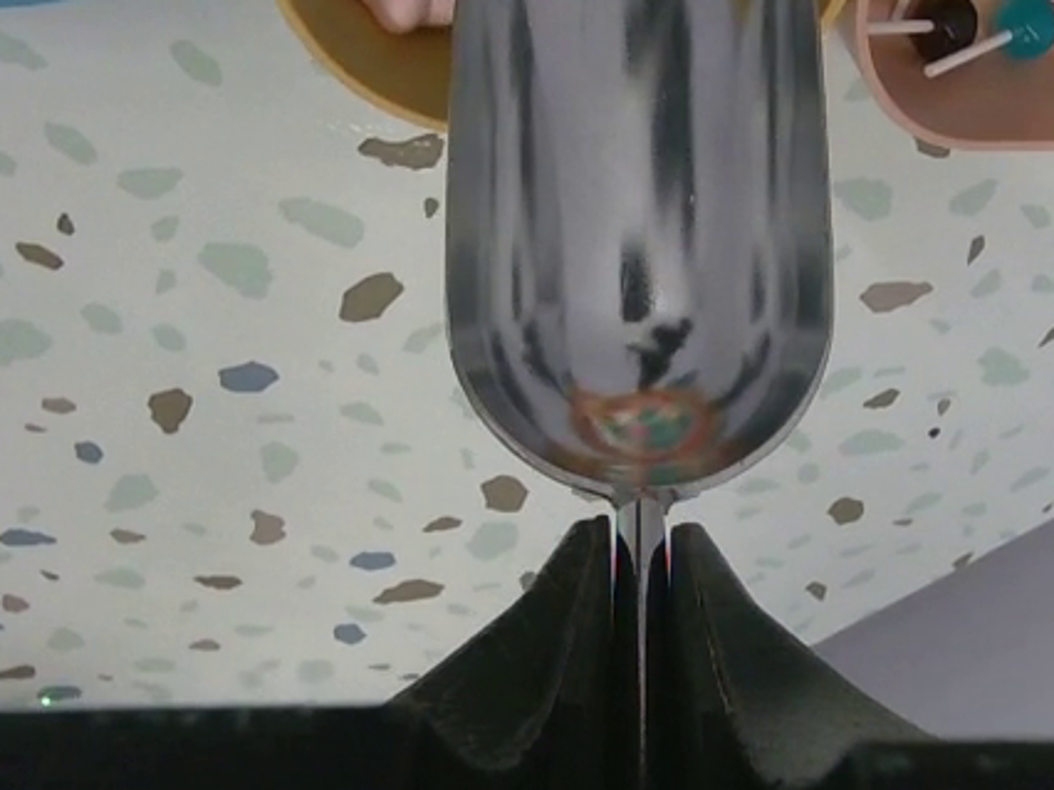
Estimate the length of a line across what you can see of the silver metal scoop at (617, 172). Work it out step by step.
True span ≈ 4.7 cm
Edges: (449, 172), (827, 172)
Span in pixels = 827 - 449 = 378 px
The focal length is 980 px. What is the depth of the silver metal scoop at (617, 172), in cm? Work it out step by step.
Distance from the camera = focal length · true span / span in pixels = 980 · 4.7 / 378 = 12.2 cm
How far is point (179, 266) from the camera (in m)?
0.244
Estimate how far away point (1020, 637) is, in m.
0.451
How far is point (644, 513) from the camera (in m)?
0.126
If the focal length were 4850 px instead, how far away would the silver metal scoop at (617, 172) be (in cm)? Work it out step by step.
Distance from the camera = focal length · true span / span in pixels = 4850 · 4.7 / 378 = 60.3 cm
